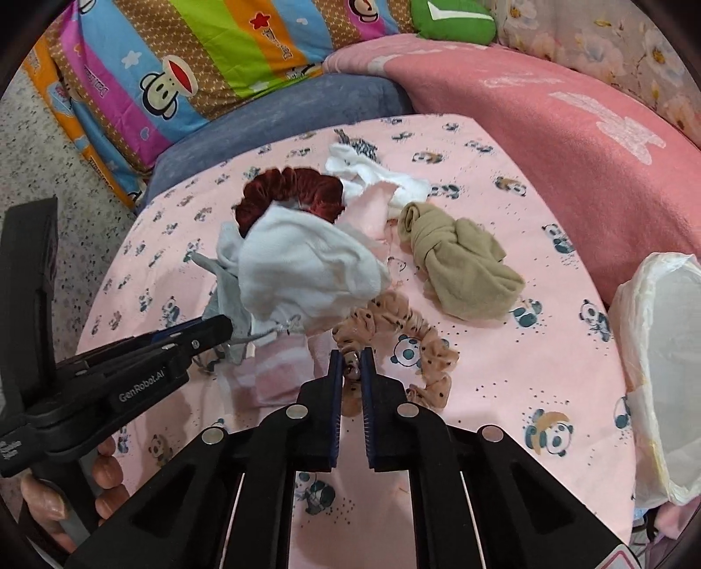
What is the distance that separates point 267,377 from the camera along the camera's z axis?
0.158m

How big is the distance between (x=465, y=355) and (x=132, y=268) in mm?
441

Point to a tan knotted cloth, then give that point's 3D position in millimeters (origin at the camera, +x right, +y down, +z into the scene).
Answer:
(460, 263), at (62, -18, 147)

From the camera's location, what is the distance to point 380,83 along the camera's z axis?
21.25 inches

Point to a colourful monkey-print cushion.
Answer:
(197, 57)

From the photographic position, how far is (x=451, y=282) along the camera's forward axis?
149mm

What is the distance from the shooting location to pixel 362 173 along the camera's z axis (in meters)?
0.214

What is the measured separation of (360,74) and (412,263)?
752 millimetres

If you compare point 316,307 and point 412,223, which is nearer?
point 316,307

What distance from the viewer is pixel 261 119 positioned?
0.541m

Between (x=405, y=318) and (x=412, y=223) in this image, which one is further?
(x=412, y=223)

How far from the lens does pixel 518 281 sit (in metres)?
0.131

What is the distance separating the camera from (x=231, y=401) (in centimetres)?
17.2

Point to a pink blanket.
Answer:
[570, 110]

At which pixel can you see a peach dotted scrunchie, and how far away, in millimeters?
(393, 328), 162 millimeters

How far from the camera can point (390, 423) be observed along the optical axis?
7.6 centimetres

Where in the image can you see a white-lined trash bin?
(670, 350)

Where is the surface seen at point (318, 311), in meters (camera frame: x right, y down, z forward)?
(-0.018, 0.009, 0.149)

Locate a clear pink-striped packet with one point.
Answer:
(281, 363)

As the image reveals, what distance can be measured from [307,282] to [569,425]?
0.181 metres

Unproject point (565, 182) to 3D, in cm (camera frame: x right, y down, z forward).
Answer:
(31.4, -16.6, 28.2)

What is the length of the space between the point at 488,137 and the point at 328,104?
0.418m

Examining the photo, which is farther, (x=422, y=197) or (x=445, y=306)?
(x=422, y=197)
